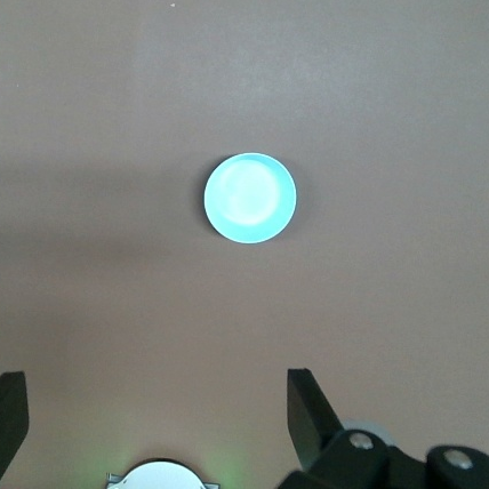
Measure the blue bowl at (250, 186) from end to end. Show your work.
Actual span ≈ 12.0 cm
Edges: (205, 198), (295, 198)
Span in the image = 295 − 205 = 90 px
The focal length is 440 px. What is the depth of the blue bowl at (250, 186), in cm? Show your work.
Depth = focal length × actual span / span in the image = 440 × 12.0 / 90 = 58.7 cm
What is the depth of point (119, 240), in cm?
63.6
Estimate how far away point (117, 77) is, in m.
0.585
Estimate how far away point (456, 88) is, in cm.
57.8
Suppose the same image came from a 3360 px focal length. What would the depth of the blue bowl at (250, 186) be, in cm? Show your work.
Depth = focal length × actual span / span in the image = 3360 × 12.0 / 90 = 448.0 cm
